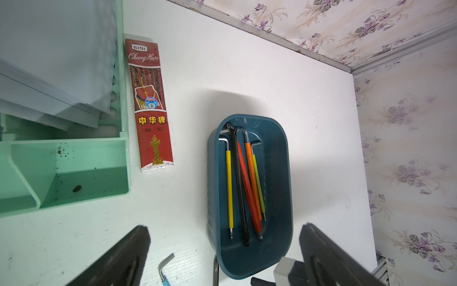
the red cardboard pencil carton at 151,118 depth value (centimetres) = 25.3
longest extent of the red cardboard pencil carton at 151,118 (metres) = 0.192
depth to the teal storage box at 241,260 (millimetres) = 281
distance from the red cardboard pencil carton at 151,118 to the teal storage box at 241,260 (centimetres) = 27.3
